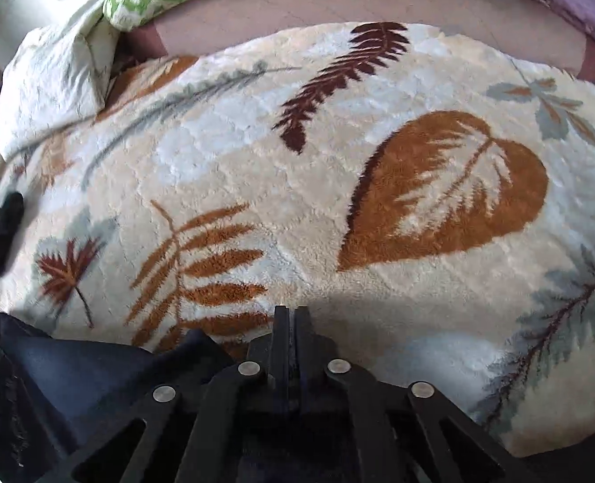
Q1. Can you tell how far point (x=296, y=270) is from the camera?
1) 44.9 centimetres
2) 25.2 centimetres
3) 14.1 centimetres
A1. 3

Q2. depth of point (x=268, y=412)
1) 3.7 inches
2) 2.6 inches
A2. 2

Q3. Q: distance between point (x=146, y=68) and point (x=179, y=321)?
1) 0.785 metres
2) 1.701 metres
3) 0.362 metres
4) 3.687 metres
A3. 3

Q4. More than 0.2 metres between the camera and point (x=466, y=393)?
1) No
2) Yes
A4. 1

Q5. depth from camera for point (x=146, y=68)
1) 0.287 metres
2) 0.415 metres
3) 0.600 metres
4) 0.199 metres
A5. 1

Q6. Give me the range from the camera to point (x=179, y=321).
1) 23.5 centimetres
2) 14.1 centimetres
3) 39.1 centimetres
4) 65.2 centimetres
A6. 2

